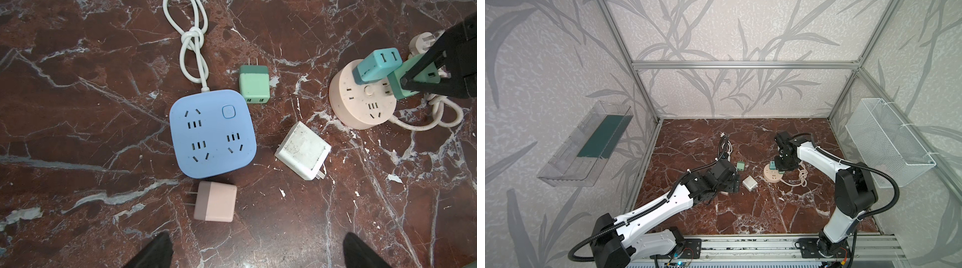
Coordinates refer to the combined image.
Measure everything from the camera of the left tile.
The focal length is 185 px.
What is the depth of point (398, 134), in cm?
31.6
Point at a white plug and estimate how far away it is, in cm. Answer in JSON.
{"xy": [302, 150], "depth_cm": 24.5}
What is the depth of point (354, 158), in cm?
29.2
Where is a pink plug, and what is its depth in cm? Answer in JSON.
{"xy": [215, 202], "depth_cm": 21.8}
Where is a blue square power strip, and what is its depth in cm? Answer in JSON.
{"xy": [213, 133], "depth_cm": 22.8}
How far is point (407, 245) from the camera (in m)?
0.283
